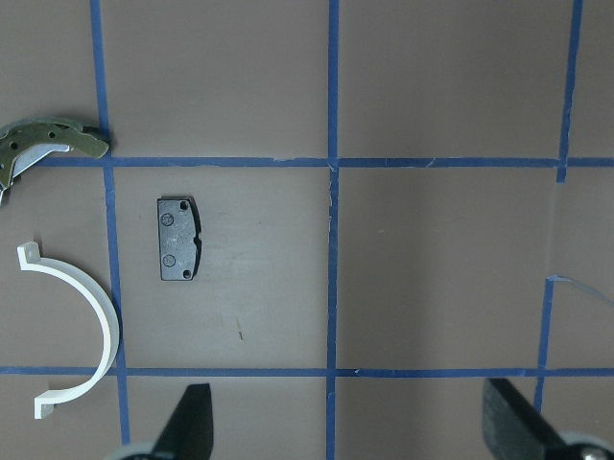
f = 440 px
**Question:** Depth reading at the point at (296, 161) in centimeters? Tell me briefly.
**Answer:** Around 47.0 cm.

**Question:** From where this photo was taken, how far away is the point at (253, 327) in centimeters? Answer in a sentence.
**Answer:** It's roughly 50.1 cm from the lens.

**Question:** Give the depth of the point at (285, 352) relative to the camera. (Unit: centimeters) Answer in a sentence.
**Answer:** It's about 50.6 cm away.

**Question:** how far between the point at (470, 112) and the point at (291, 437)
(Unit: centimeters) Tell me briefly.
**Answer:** 41.8 cm or so.

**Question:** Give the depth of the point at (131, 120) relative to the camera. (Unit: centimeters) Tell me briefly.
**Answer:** Roughly 46.3 cm.

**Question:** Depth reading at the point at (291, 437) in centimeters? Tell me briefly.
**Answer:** 52.3 cm, roughly.

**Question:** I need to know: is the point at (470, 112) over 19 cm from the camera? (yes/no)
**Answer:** Yes

